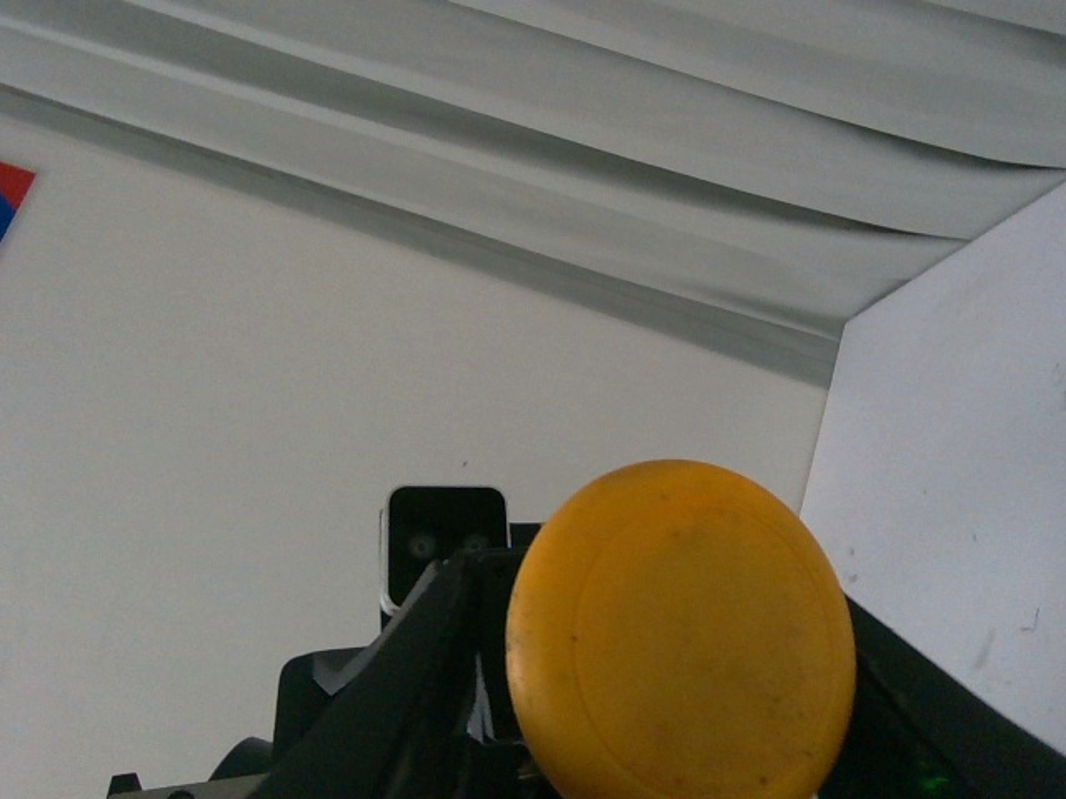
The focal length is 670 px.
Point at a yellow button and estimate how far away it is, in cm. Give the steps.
Position in the image: (683, 645)
Edges: (507, 630), (850, 630)
Size in pixels = 850 - 507 = 343 px
Actual size ~ 3.7 cm
Depth = focal length * actual size / size in pixels = 670 * 3.7 / 343 = 7.2 cm
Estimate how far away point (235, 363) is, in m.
0.81
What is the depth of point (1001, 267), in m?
0.56
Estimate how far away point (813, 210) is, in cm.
60.6
